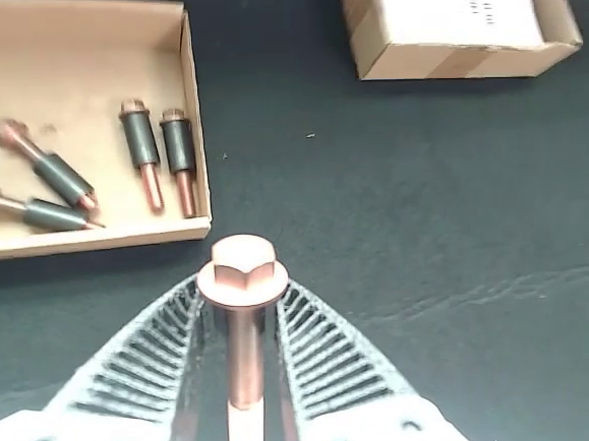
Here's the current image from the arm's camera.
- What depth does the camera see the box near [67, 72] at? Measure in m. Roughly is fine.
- 0.29 metres
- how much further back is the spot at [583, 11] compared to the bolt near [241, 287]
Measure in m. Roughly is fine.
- 0.34 metres
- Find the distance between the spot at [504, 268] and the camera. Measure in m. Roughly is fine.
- 0.37 metres
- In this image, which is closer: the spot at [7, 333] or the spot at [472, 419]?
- the spot at [7, 333]
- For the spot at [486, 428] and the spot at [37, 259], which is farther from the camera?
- the spot at [486, 428]
